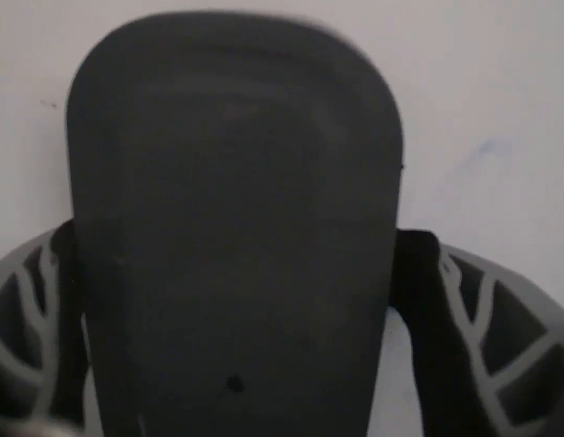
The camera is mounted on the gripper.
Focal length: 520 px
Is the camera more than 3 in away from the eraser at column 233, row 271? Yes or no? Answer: Yes
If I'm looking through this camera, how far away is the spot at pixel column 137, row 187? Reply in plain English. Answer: The estimated depth of the spot at pixel column 137, row 187 from the camera is 3.8 in.
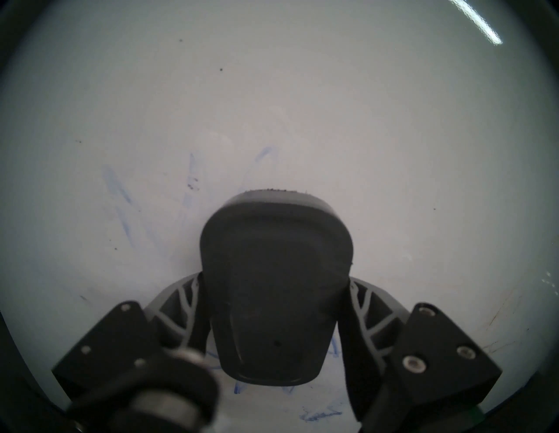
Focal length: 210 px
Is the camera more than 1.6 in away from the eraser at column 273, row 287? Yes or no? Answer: Yes
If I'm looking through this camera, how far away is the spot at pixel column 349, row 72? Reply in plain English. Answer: The estimated depth of the spot at pixel column 349, row 72 from the camera is 3.3 in.
